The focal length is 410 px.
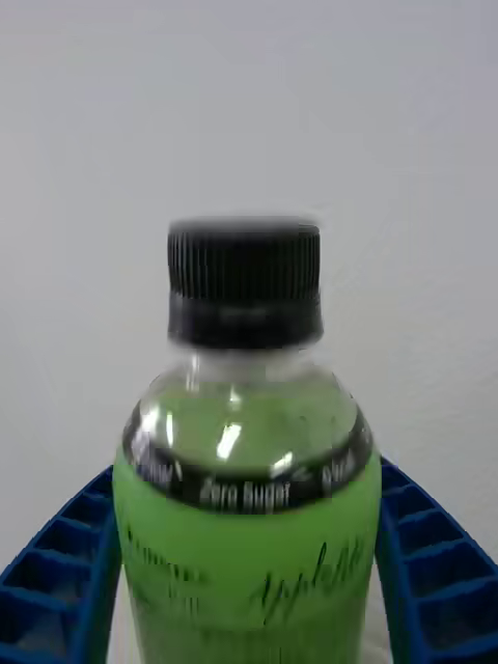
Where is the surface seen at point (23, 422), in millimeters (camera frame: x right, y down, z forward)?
(-182, 73, 328)

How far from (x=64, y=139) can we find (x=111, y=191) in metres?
0.049

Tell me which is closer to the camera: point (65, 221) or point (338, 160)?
point (338, 160)

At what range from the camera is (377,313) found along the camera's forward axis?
22.4 centimetres

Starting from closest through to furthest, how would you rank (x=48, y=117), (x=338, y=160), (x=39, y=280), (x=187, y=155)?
(x=338, y=160), (x=187, y=155), (x=48, y=117), (x=39, y=280)

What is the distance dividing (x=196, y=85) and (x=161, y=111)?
2.6 cm

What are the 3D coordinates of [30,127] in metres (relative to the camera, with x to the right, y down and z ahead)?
(-0.146, -0.139, 0.272)

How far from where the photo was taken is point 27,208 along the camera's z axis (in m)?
0.285

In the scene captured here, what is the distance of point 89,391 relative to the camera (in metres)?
0.294

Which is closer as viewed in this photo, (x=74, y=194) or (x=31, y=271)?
(x=74, y=194)

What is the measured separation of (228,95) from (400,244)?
12.6cm

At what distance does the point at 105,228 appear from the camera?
0.870 feet

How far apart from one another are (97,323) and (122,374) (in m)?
0.039

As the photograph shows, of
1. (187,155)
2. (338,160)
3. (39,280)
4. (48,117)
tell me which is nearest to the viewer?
(338,160)

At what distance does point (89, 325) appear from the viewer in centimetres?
28.3

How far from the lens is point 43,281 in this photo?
0.962 ft

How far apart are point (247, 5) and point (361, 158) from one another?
4.08 inches

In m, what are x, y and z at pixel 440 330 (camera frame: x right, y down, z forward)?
(0.102, -0.001, 0.214)

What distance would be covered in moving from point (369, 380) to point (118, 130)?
214 millimetres

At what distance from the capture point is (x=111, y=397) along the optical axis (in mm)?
288

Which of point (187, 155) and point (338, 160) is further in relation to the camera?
point (187, 155)

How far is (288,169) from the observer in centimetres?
22.4

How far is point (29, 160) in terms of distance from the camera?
27.7 centimetres
